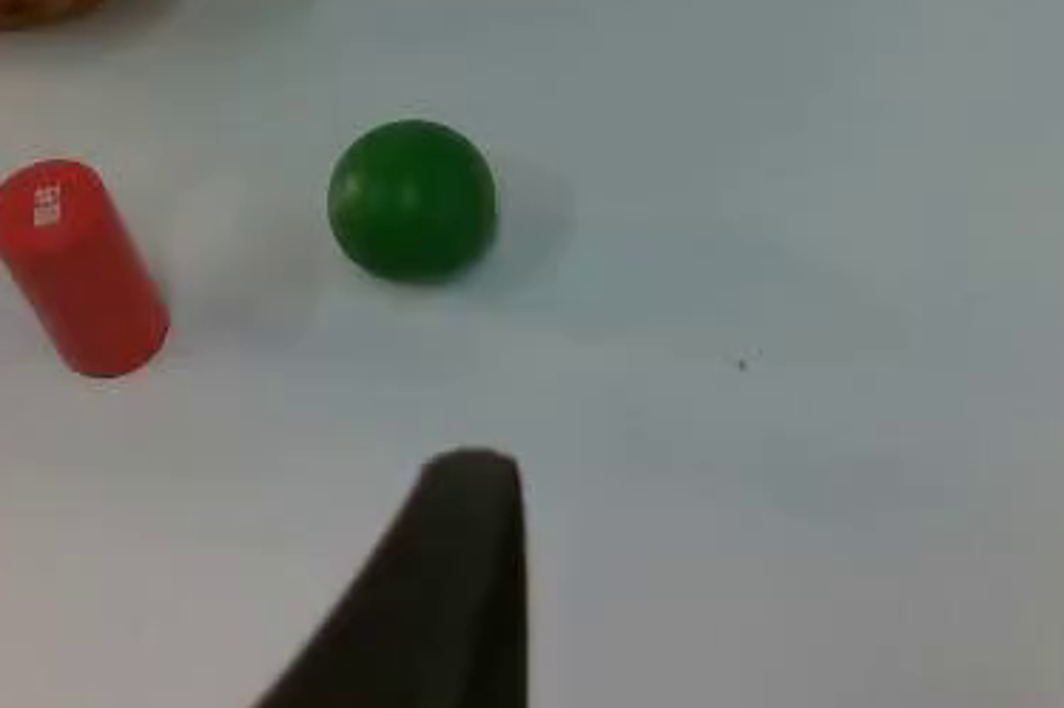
After a quarter turn counterclockwise, is the cylinder at <78, 268> below or above the ball? below
Tapping the cylinder at <78, 268> on its left side as the camera sees it: will that move the cylinder at <78, 268> away from the ball? no
